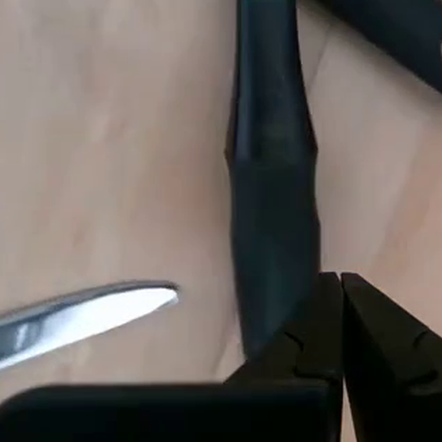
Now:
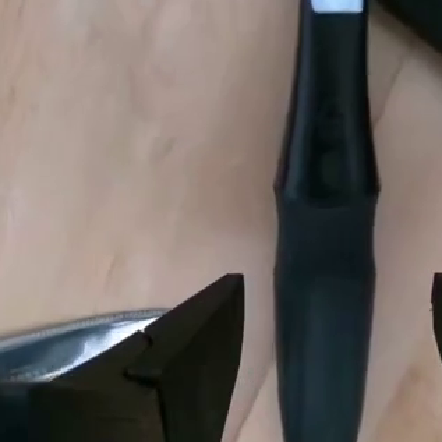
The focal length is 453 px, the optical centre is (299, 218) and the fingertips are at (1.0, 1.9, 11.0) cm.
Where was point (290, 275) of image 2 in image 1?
[245, 231]
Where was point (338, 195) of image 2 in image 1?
[281, 155]
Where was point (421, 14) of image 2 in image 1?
out of view
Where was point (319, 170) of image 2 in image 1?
[265, 133]
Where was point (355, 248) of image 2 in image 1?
[300, 201]
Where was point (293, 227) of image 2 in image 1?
[245, 187]
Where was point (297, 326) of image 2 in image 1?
[255, 278]
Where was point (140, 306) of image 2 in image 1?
[105, 282]
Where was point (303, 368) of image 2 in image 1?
[262, 320]
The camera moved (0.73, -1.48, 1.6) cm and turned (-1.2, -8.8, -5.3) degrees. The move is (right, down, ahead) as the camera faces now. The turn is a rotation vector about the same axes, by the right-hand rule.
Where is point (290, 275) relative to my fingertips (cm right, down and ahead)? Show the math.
In image 1: (245, 231)
Lens distortion: small
Corrected for the turn = (245, 231) rotated by (1.2, 8.8, 5.3) degrees = (314, 220)
Shift in y = 220 - 275 = -55 px
Pixels from centre = 220 - 218 = 2 px
Depth = (focal length * move down - pixels from centre * move ahead) / shift = (453 * (-1.48) - 2 * 1.6) / (-55) = (-670.44 - 3.2) / (-55) = -673.64 / (-55) = 12.2 cm
Right of the camera = (x - centre x) * depth / focal length = (290 - 299) * 12.2 / 453 = -0.2 cm
Down from the camera = (y - centre y) * depth / focal length = (275 - 218) * 12.2 / 453 = 1.5 cm
From the fingertips = (right, down, depth) - fingertips = (-0.2, 1.5, 12.2) - (1.0, 1.9, 11.0) = (-1.2, -0.4, 1.2) cm
Between the fingers? maybe
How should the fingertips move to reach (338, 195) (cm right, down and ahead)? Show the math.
In image 1: (281, 155)
Lens distortion: small
Corrected for the turn = (281, 155) rotated by (1.2, 8.8, 5.3) degrees = (357, 147)
Shift in y = 147 - 195 = -48 px
Pixels from centre = 147 - 218 = -71 px
Depth = (focal length * move down - pixels from centre * move ahead) / shift = (453 * (-1.48) - (-71) * 1.6) / (-48) = (-670.44 - (-113.6)) / (-48) = -556.84 / (-48) = 11.6 cm
Right of the camera = (x - centre x) * depth / focal length = (338 - 299) * 11.6 / 453 = 1.0 cm
Down from the camera = (y - centre y) * depth / focal length = (195 - 218) * 11.6 / 453 = -0.6 cm
From the fingertips = (right, down, depth) - fingertips = (1.0, -0.6, 11.6) - (1.0, 1.9, 11.0) = (0.0, -2.5, 0.6) cm
Between the fingers? no
